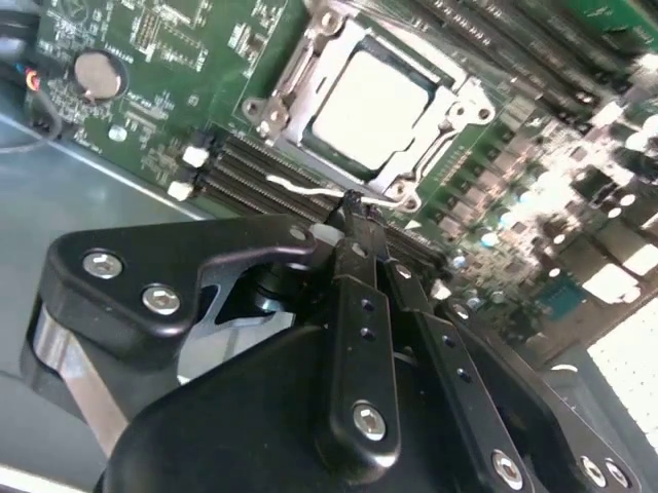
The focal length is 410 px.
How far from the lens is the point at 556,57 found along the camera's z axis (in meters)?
0.175

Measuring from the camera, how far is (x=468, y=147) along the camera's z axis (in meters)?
0.199

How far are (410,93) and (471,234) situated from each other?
0.087m

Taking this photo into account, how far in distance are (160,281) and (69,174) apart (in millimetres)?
154

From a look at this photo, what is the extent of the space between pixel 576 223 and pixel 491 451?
193mm

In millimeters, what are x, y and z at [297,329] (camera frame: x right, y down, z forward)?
(-6, 18, 85)

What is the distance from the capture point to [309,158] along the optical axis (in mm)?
204

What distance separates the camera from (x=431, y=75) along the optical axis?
7.09 inches

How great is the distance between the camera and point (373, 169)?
20.1 centimetres

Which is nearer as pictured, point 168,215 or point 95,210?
point 95,210

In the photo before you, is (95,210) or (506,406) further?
(95,210)

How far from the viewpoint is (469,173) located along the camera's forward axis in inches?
8.11

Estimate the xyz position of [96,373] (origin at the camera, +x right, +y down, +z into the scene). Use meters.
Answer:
(-0.037, 0.020, 0.064)

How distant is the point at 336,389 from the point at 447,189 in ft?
0.546

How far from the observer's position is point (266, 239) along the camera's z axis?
10.1cm

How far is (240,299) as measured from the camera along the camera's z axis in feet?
0.348

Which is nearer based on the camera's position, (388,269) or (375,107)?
(388,269)
